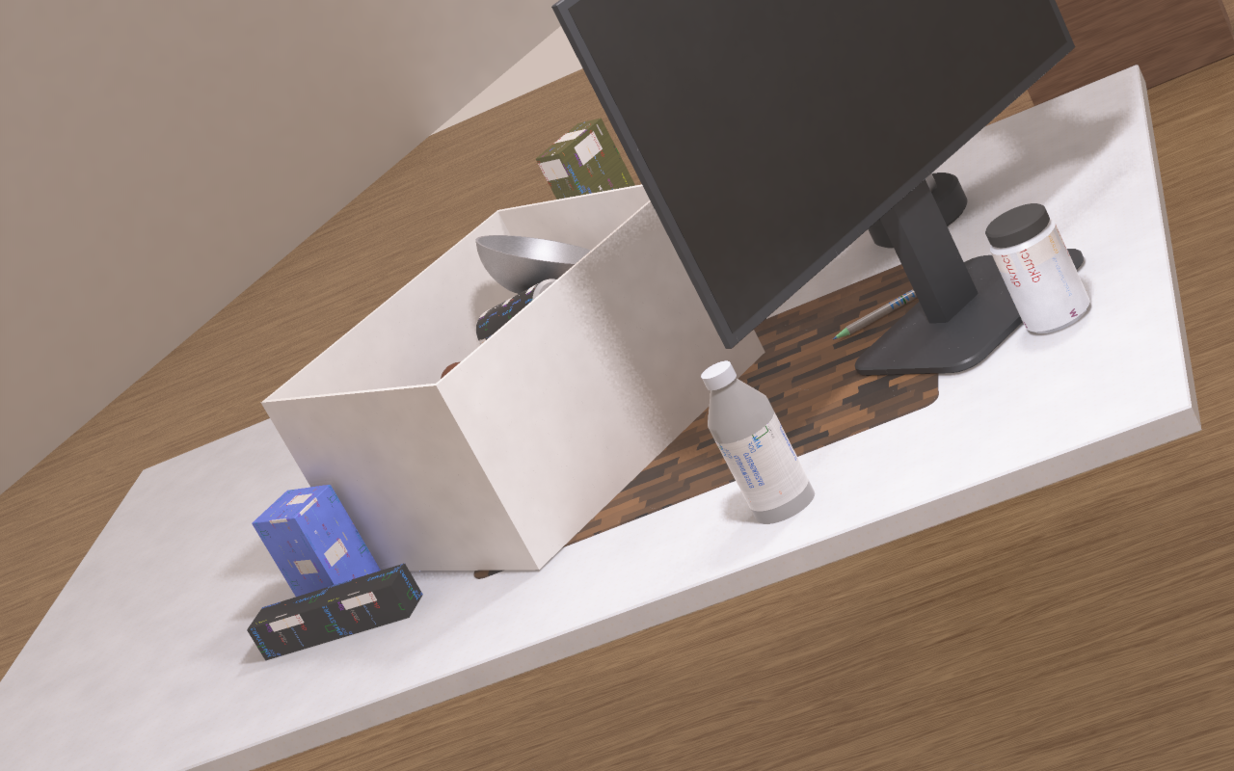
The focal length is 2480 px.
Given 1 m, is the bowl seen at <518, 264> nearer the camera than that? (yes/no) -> no
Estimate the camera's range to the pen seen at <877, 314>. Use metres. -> 2.62
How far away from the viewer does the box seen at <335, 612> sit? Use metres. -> 2.54
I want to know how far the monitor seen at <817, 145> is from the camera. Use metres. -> 2.39
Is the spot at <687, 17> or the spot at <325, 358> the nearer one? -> spot at <687, 17>
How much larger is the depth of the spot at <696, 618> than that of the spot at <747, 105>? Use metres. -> 1.45
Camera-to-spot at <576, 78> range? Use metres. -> 7.24
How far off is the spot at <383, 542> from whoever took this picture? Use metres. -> 2.62
